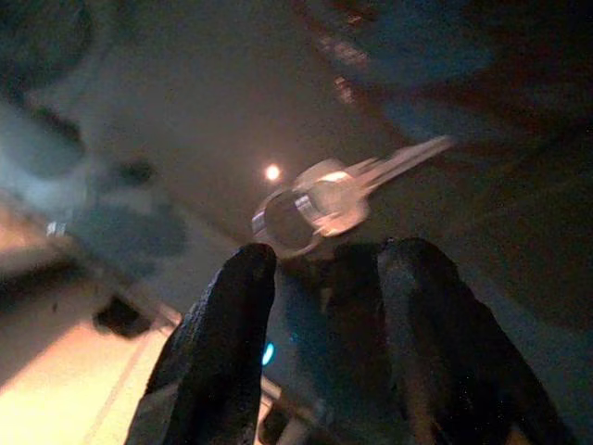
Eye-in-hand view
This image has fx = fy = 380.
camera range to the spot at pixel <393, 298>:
7.4 centimeters
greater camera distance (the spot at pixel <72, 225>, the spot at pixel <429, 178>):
the spot at pixel <72, 225>
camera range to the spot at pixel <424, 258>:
8.3 centimeters
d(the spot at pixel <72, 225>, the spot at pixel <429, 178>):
13.6 centimeters
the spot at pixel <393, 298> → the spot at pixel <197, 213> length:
8.1 centimeters
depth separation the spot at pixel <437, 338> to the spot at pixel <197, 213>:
7.0 centimeters
